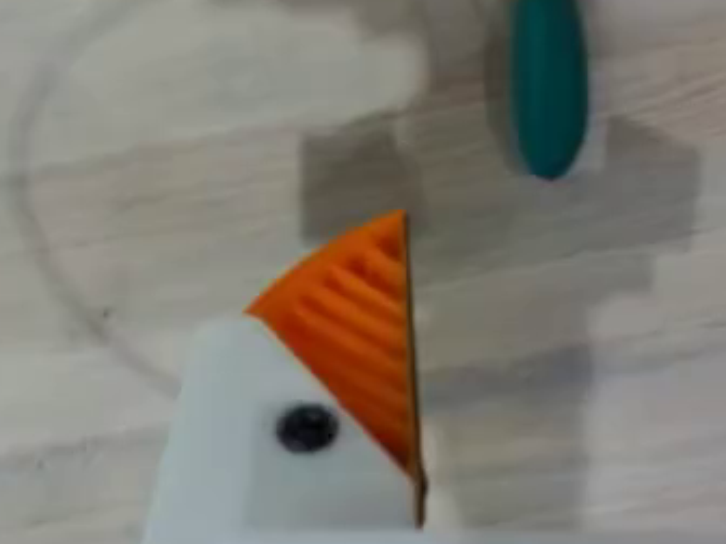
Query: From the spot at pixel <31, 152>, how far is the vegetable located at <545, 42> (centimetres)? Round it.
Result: 24 cm
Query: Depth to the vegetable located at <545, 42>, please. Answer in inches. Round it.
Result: 13 in
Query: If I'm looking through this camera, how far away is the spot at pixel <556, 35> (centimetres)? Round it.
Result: 34 cm
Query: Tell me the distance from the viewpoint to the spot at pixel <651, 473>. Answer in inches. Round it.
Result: 16 in
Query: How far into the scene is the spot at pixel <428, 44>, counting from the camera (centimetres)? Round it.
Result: 37 cm
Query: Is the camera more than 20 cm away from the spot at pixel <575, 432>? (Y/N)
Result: Y
